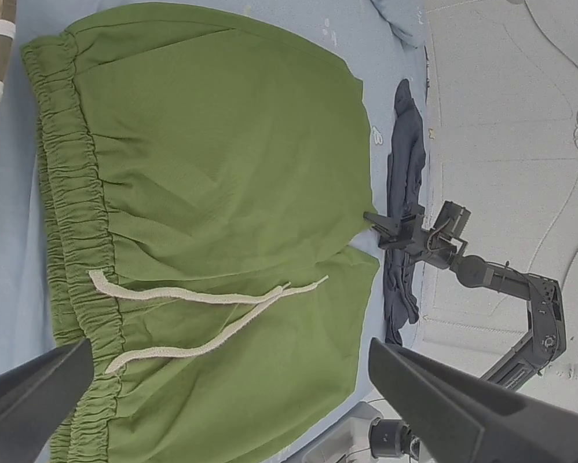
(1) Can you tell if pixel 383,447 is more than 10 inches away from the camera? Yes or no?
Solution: yes
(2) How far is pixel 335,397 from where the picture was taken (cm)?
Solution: around 46.3 centimeters
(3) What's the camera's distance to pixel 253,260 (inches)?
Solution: around 10.5 inches
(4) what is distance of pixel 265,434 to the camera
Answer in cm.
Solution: around 30.7 centimeters
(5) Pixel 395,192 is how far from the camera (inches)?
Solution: around 26.6 inches
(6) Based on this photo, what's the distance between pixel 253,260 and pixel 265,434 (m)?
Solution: around 0.208 meters
